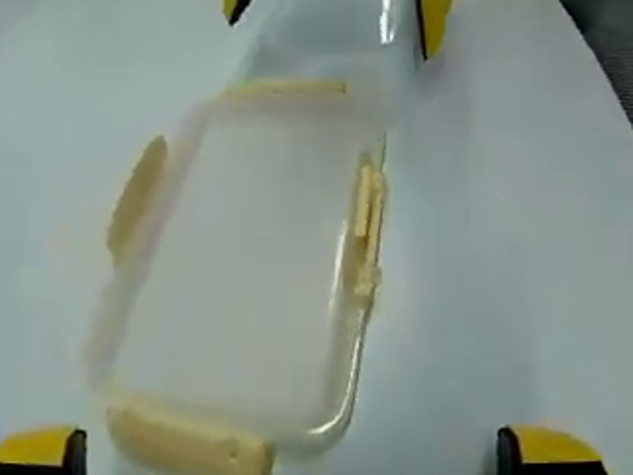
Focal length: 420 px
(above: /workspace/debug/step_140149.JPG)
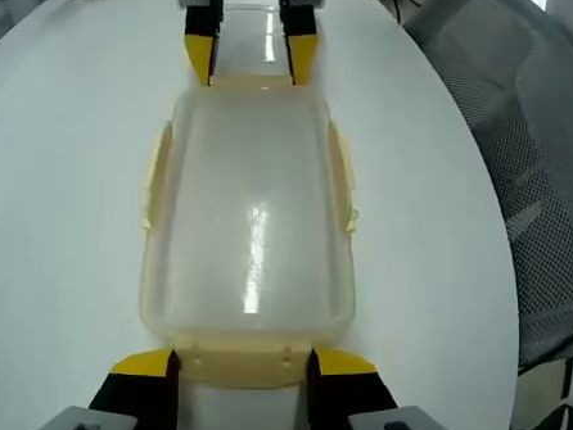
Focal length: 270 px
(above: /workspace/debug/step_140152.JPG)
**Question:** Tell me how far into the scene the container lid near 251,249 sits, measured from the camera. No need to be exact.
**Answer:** roughly 134 mm

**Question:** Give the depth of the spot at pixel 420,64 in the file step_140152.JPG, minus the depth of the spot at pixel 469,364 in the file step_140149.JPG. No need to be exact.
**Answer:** 105 mm

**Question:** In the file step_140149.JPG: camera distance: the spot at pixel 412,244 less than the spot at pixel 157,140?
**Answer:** yes

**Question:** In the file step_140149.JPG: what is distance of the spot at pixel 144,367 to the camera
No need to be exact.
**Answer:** roughly 151 mm

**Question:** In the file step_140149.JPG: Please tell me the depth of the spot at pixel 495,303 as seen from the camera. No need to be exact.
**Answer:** roughly 151 mm

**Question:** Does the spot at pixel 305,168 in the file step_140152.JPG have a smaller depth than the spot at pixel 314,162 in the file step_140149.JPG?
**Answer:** yes

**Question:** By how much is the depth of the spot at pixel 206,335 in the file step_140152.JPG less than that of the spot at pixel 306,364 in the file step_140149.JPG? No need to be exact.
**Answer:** 36 mm

